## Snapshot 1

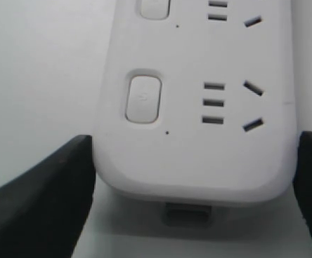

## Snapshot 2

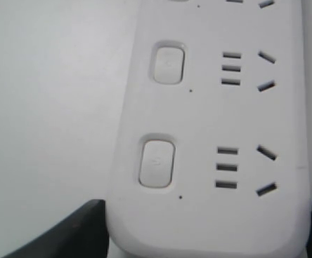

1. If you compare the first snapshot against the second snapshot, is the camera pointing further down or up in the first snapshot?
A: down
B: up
A
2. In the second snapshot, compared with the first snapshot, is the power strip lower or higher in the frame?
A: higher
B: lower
B
